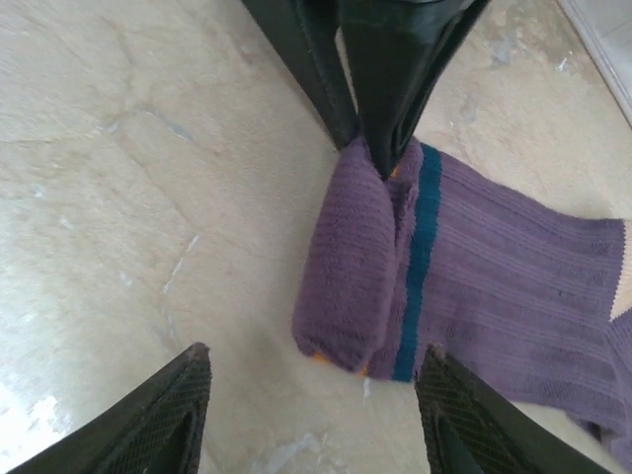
> Please determine how far apart the short roll at (x=351, y=268) and the spot at (x=614, y=21) are. (Unit: cm)
20.3 centimetres
> I'd like the distance from the camera to the spot at (x=614, y=21). (Unit: cm)
Looks like 20.0 centimetres.
> Is the spot at (x=92, y=308) farther from the camera than the spot at (x=557, y=409), or is it the other way around?
The spot at (x=557, y=409) is further.
> Need the farther of the spot at (x=207, y=152) and the spot at (x=369, y=93) from the camera.
the spot at (x=207, y=152)
> depth of the short roll at (x=351, y=268)
(Unit: cm)
Estimated at 12.2 centimetres.
> how far the spot at (x=606, y=115) from the spot at (x=369, y=93)
(Unit: cm)
~19.9 centimetres
